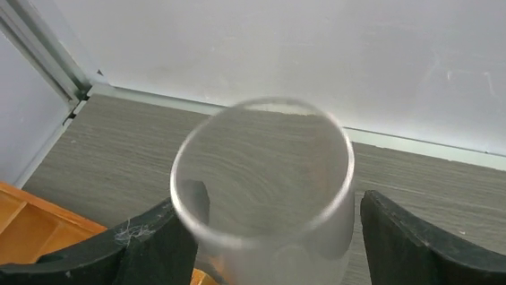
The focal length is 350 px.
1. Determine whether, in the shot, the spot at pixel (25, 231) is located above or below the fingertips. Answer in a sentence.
In the shot, the spot at pixel (25, 231) is below the fingertips.
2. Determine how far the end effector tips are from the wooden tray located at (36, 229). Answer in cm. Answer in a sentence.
The distance from the fingertips to the wooden tray located at (36, 229) is 26.9 cm.
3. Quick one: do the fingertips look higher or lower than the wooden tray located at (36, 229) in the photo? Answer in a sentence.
The fingertips are higher in the photo.
